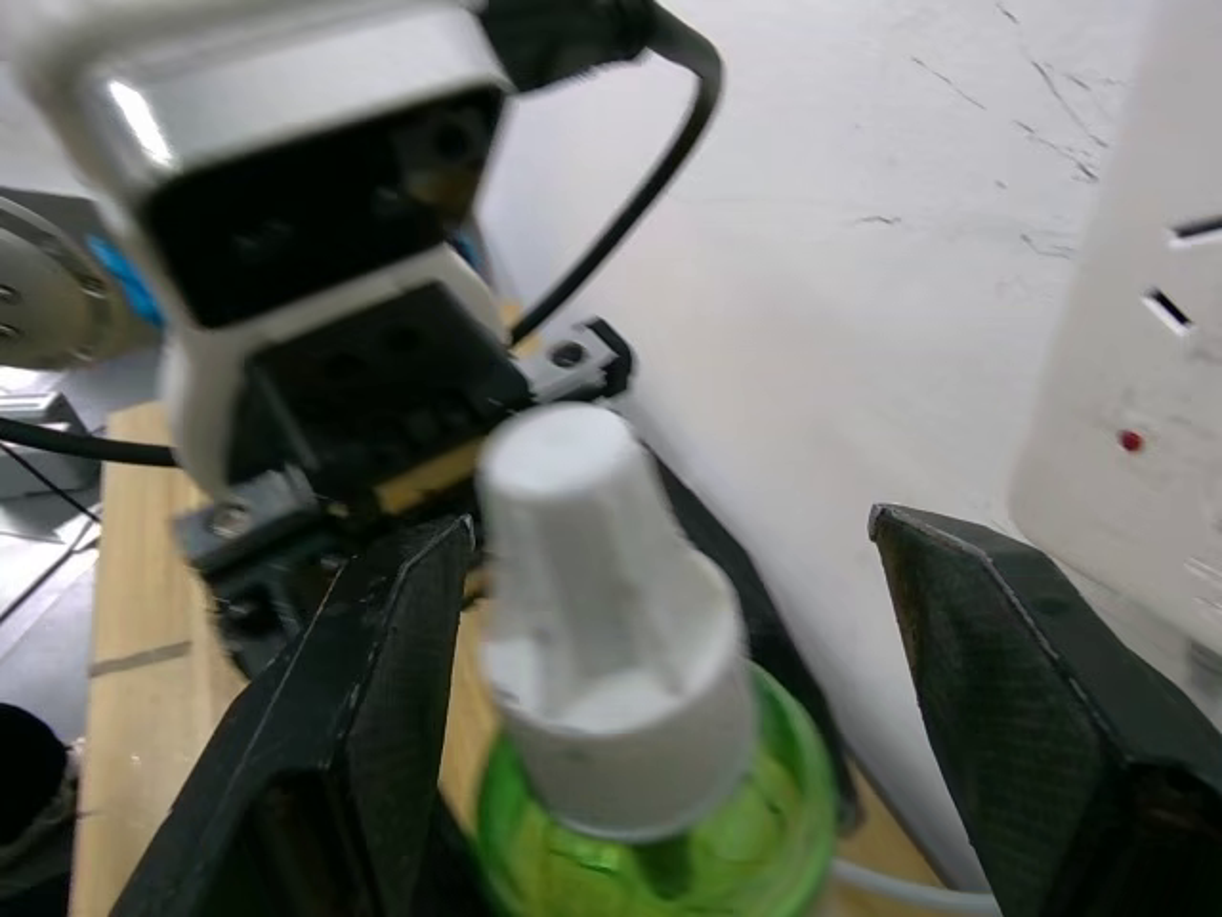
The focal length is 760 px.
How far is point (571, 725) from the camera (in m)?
0.071
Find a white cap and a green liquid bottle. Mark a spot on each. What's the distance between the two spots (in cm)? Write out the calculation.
White cap: at (613, 654), depth ≈ 7.3 cm
Green liquid bottle: at (659, 784), depth ≈ 7.6 cm
Difference in the image plane ≈ 1.5 cm
Depth difference = 7.6 − 7.3 = 0.3 cm
Total distance = √(difference in the image plane² + depth difference²) = √(1.5² + 0.3²) = 1.5 cm
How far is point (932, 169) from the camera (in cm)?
20.9
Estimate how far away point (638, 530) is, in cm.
7.1
